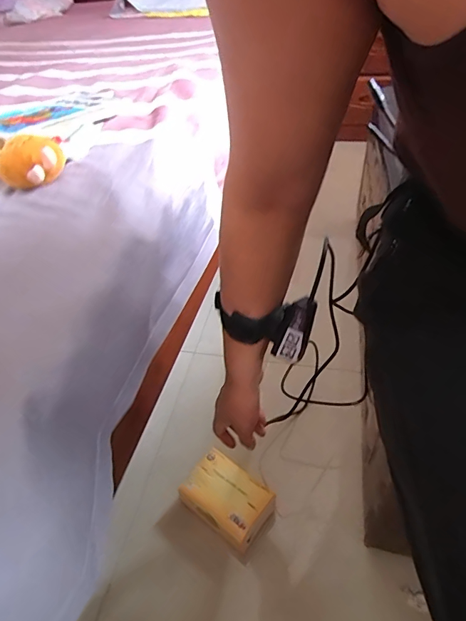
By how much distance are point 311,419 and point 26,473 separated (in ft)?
2.431

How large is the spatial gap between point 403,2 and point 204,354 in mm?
812

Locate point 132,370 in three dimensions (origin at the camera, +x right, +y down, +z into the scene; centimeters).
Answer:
(-9.3, 5.6, 38.4)

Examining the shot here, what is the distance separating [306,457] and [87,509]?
2.235 ft

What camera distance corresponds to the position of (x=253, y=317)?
0.440m

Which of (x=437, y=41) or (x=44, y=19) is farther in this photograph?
(x=44, y=19)

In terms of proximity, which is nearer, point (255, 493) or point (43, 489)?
point (43, 489)

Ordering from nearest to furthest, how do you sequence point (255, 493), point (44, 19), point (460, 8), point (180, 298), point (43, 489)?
point (460, 8) → point (43, 489) → point (180, 298) → point (255, 493) → point (44, 19)

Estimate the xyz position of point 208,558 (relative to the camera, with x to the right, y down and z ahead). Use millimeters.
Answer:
(-41, 413, 690)

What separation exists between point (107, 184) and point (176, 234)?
9.2 centimetres

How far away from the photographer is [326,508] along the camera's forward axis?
3.784 ft

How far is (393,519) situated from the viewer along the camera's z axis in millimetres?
532

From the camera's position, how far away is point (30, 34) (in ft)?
5.063

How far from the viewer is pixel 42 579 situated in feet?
0.775

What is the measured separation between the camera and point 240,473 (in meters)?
0.681

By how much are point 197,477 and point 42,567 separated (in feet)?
1.536

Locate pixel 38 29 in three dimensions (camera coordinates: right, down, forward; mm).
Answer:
(-743, -1071, 1579)

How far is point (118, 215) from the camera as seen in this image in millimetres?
397

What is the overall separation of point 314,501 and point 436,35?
1.198 m

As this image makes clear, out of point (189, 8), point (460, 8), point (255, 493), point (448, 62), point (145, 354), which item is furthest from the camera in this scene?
point (189, 8)

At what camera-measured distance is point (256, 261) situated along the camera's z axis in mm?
382

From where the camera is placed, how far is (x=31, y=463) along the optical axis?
24.5 cm

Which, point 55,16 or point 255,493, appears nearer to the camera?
point 255,493
